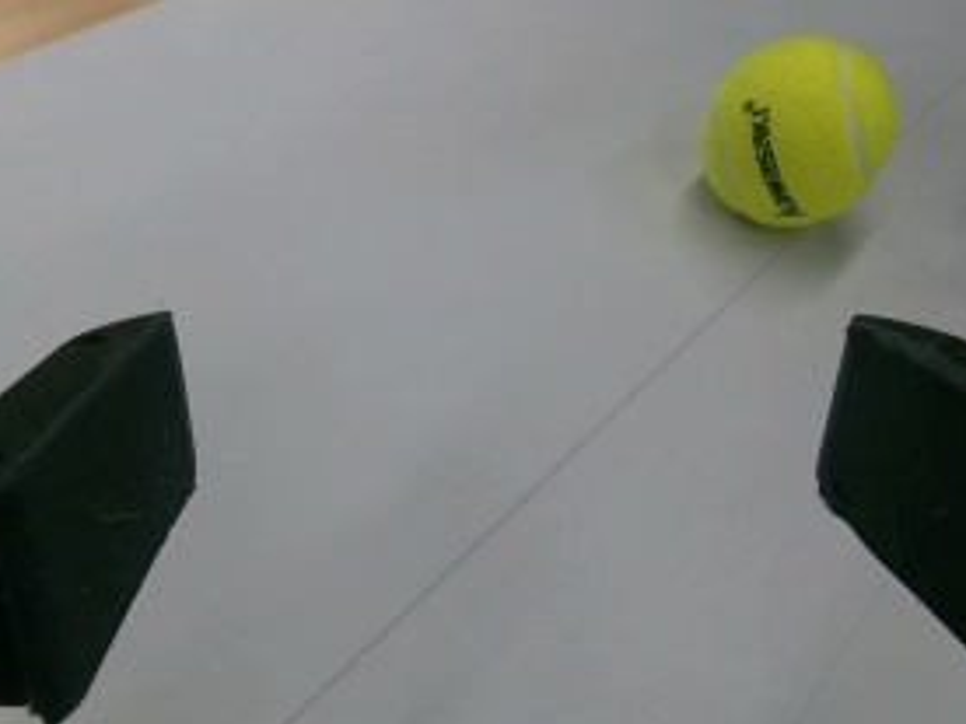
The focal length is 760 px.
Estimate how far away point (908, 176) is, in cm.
32.8
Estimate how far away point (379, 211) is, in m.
0.287
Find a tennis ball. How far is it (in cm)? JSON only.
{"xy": [799, 120], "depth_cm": 25.3}
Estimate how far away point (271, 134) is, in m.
0.309
